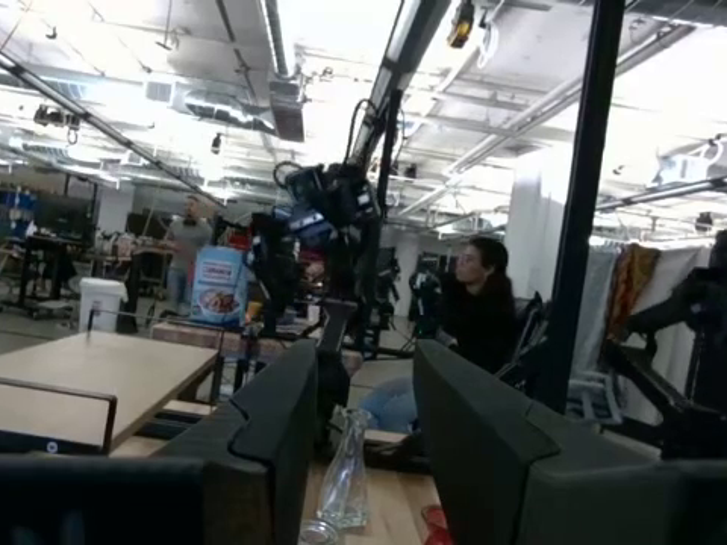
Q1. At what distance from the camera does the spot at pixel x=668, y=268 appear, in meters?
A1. Around 3.927 meters.

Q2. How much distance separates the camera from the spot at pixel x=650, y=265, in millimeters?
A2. Around 4072 millimeters.

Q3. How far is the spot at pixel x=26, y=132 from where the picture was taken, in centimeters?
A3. Around 490.5 centimeters.

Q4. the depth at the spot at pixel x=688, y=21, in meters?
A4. Around 2.373 meters.

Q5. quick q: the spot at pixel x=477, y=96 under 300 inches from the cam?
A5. Yes.

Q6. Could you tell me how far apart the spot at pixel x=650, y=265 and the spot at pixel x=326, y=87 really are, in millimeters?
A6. Around 3031 millimeters.

